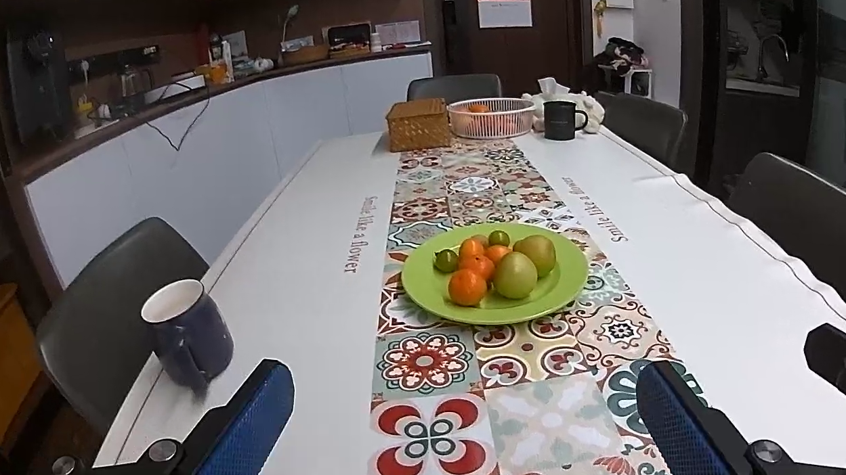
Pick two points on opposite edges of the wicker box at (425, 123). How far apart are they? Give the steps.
True span ≈ 15.3 cm
Edges: (388, 128), (448, 121)
Span in the image = sqrt((448 - 388)^2 + (128 - 121)^2) = 60 px
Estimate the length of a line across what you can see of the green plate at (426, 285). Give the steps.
True span ≈ 21.4 cm
Edges: (402, 274), (586, 274)
Span in the image = 586 - 402 = 184 px
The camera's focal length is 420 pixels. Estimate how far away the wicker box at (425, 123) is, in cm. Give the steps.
Distance from the camera = focal length * true span / span in the image = 420 * 15.3 / 60 = 107.1 cm
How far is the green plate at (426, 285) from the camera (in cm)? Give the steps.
Distance from the camera = focal length * true span / span in the image = 420 * 21.4 / 184 = 48.8 cm
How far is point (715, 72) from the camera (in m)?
1.69
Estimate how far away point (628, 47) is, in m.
2.08
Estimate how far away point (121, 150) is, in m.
0.83
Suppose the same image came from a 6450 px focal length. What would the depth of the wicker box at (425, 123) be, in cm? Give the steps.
Distance from the camera = focal length * true span / span in the image = 6450 * 15.3 / 60 = 1644.8 cm
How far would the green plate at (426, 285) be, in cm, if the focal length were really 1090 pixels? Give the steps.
Distance from the camera = focal length * true span / span in the image = 1090 * 21.4 / 184 = 126.8 cm
